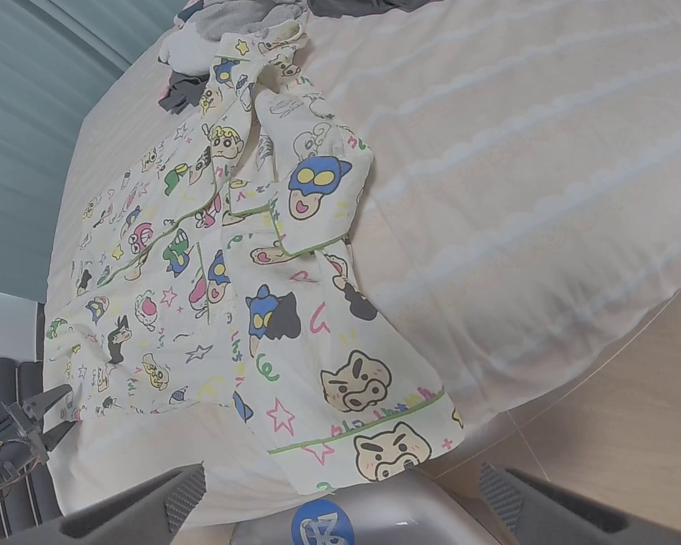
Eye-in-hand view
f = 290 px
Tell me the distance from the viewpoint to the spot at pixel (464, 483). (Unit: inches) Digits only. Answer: 17
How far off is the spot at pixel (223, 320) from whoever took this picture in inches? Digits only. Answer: 9
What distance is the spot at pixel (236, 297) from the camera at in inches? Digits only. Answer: 9
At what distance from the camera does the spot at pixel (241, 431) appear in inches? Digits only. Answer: 8
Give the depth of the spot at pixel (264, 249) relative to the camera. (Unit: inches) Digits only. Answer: 9
